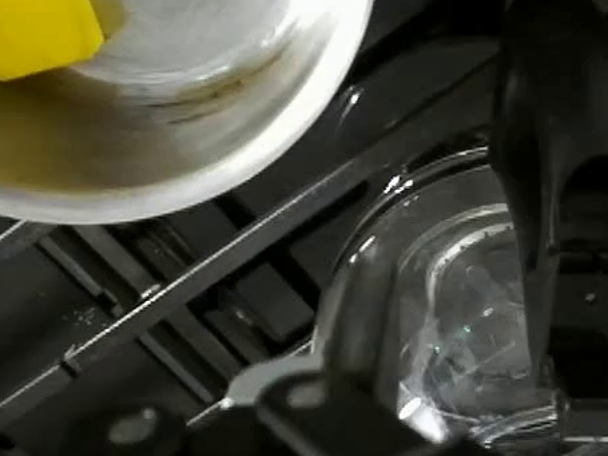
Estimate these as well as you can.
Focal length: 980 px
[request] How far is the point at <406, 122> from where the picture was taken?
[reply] 34.5 centimetres
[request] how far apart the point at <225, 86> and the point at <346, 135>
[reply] 7.1 centimetres
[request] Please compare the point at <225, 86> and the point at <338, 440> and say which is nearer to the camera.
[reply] the point at <338, 440>
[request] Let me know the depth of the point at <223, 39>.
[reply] 32.8 centimetres
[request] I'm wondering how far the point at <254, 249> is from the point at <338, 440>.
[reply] 26.3 centimetres
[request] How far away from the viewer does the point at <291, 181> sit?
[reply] 39.2 centimetres
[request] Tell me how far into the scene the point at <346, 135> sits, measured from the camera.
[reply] 38.4 centimetres
